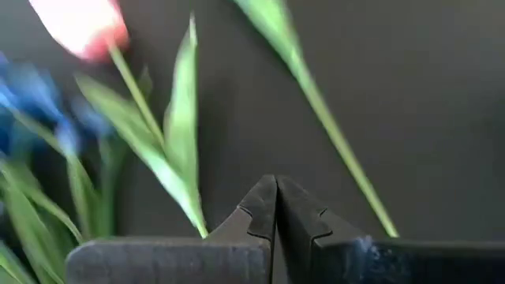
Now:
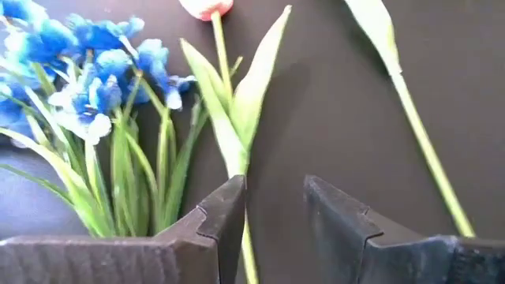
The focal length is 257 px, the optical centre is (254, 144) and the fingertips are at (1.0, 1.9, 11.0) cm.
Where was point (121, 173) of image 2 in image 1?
[30, 229]
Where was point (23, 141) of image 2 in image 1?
out of view
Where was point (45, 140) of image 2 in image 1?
out of view
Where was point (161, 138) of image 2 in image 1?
[73, 181]
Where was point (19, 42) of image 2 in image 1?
out of view
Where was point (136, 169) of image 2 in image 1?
[49, 221]
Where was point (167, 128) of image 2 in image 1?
[78, 170]
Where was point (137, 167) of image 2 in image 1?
[49, 219]
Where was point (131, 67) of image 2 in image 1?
[10, 113]
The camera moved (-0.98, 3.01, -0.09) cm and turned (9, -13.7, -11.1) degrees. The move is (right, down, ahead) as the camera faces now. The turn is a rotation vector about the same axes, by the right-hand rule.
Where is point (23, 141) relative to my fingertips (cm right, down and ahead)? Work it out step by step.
Same point in image 1: out of view, so can't triangulate
Depth by eye ≈ 14.8 cm
Right of the camera ≈ -13.5 cm
Down from the camera ≈ -0.2 cm
From the fingertips = (right, down, depth) − fingertips = (-13.5, -0.2, 14.8) − (1.0, 1.9, 11.0) = (-14.5, -2.1, 3.8) cm
Is that point where the fingertips would close? no
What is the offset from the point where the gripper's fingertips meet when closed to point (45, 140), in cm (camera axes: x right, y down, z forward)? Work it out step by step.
Same point in image 1: out of view, so can't triangulate
Depth by eye ≈ 14.8 cm
Right of the camera ≈ -12.2 cm
Down from the camera ≈ -0.2 cm
From the fingertips = (right, down, depth) − fingertips = (-12.2, -0.2, 14.8) − (1.0, 1.9, 11.0) = (-13.2, -2.1, 3.8) cm
Is that point where the fingertips would close? no
